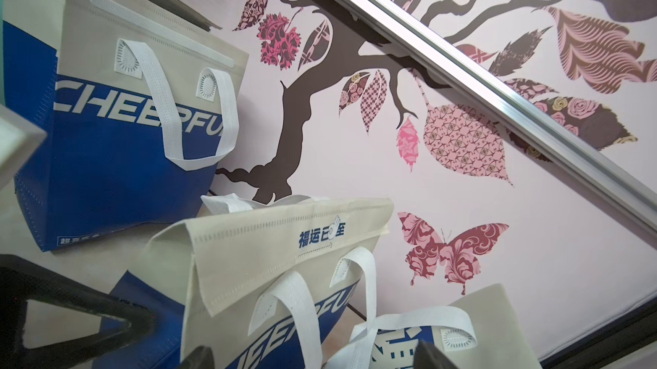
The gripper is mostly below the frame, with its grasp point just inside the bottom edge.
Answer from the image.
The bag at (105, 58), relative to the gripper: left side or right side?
Confirmed: left.
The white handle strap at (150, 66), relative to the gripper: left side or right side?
Confirmed: left.
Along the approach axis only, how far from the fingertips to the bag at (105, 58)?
Estimated 224 mm.
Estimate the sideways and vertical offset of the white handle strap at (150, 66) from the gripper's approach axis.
You'd move 174 mm to the left and 96 mm up.
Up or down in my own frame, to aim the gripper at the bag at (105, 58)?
To aim directly at the bag at (105, 58), the end effector must shift, in its own frame, up.
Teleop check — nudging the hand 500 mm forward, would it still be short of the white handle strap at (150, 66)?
no
